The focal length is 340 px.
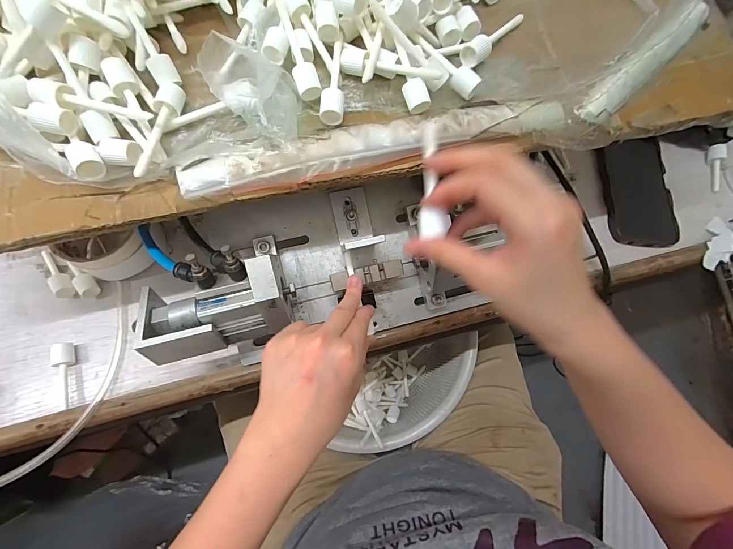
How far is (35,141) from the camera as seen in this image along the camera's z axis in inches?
8.80

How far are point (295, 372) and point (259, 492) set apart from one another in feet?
0.252

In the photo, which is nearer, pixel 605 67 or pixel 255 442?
pixel 255 442

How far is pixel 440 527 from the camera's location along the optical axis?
0.247 meters

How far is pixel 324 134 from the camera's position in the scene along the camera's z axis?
10.03 inches

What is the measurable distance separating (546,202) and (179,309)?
0.287m

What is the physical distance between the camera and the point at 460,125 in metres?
0.258

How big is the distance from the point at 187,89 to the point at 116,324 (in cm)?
25.2

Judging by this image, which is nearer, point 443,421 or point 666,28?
point 666,28

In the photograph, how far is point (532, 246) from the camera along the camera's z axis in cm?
17.8

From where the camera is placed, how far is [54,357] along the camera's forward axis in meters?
0.331

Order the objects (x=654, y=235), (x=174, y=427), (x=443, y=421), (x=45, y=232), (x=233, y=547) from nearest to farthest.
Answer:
(x=233, y=547)
(x=45, y=232)
(x=654, y=235)
(x=443, y=421)
(x=174, y=427)

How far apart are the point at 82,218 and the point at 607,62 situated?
1.450 feet

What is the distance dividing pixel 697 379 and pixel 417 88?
146.8cm

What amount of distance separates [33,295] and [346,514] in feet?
1.332

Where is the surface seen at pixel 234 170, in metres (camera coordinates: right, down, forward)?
(-0.096, -0.076, 0.245)

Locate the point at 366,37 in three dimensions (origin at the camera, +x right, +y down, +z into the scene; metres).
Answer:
(0.000, -0.195, 0.275)

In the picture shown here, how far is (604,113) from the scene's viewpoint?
26.9cm

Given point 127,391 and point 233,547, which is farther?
point 127,391

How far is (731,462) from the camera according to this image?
23.5 cm

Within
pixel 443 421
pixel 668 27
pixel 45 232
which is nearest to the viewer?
pixel 45 232

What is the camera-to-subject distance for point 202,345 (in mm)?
283

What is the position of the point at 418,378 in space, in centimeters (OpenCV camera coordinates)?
(9.8, 19.4, 62.5)
